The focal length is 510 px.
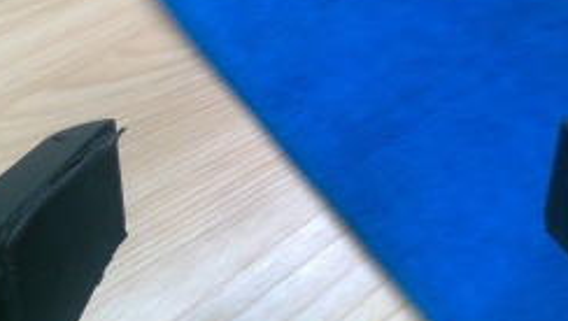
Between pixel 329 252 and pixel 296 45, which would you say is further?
pixel 296 45

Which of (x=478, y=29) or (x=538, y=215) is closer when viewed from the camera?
(x=538, y=215)

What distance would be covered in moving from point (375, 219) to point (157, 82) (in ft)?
0.322

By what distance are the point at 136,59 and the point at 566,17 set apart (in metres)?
0.186

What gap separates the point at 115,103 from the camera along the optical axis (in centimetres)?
19.2

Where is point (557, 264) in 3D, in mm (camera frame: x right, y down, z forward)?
(88, 33, 167)

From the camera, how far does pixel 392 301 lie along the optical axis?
0.161 meters

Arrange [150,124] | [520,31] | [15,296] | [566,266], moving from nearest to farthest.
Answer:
[15,296]
[566,266]
[150,124]
[520,31]

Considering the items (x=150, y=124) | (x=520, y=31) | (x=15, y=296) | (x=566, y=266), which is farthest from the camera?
(x=520, y=31)

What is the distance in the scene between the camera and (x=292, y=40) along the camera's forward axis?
0.206 metres

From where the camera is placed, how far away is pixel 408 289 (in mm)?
163

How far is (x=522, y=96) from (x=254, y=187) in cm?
11.0

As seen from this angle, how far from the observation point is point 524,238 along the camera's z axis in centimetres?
17.0

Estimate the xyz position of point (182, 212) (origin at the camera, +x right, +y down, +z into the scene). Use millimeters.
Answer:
(-34, 17, 173)

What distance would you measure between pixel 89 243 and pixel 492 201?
5.45 inches

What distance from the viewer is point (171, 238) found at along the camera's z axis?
6.63 inches

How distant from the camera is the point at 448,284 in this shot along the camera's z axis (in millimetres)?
163

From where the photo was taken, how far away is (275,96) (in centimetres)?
19.3

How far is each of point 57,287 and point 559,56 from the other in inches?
8.11

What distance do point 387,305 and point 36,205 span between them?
0.120 m

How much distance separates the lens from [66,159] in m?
0.079

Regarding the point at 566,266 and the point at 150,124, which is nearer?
the point at 566,266

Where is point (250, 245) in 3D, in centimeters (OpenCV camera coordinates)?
(-1.1, 2.7, 16.8)
